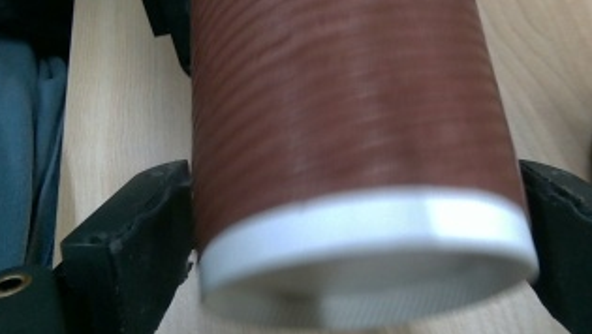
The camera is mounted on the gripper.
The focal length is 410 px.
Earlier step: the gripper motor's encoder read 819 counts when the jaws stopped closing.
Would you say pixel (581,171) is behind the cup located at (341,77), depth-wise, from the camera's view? yes
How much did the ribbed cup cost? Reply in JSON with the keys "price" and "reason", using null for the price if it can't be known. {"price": null, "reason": "The photo does not show what the cup cost."}
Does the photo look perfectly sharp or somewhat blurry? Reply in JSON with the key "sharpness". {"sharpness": "somewhat blurry"}
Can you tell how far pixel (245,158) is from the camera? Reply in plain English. 7.4 cm from the camera.
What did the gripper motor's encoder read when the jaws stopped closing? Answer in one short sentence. The encoder read 819 counts.
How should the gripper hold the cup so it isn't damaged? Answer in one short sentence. Grip it gently from both sides so that its walls aren't crushed.
